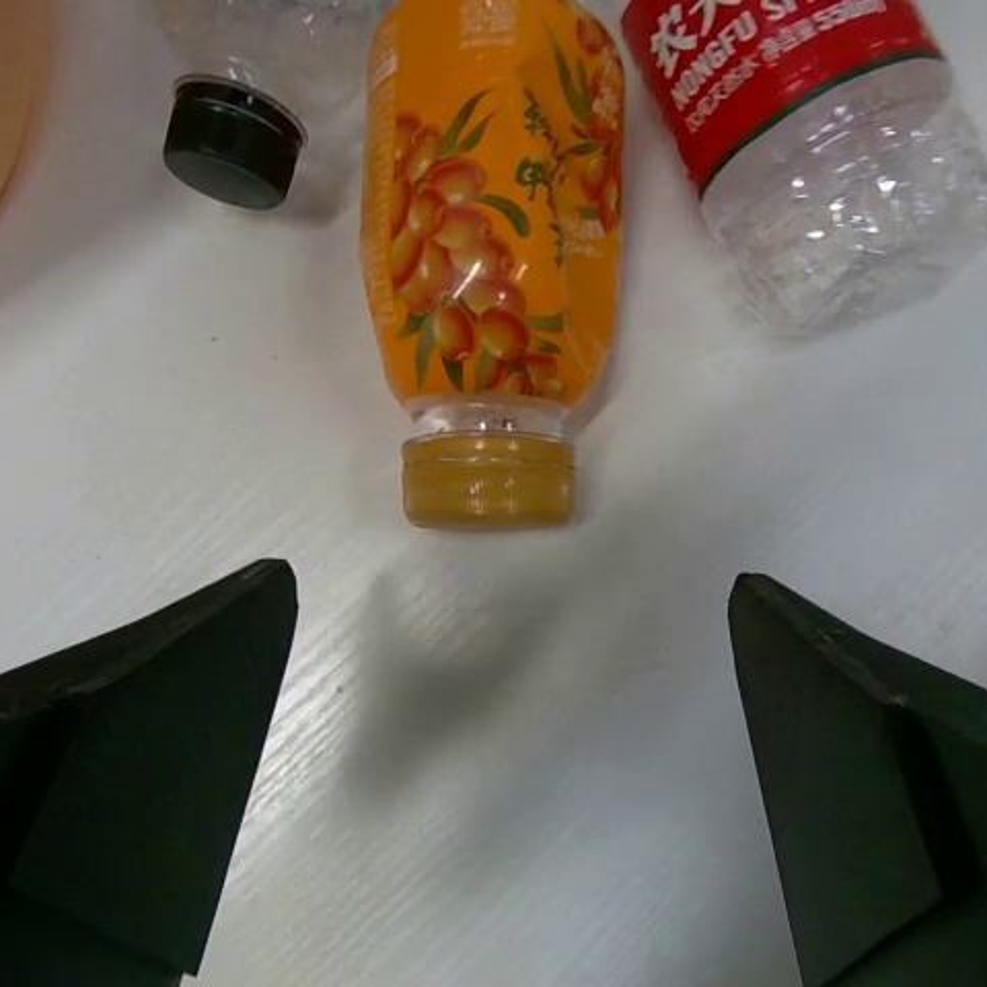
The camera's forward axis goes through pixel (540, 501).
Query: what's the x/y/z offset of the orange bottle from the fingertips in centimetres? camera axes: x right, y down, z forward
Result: -0.4, -8.1, 1.5
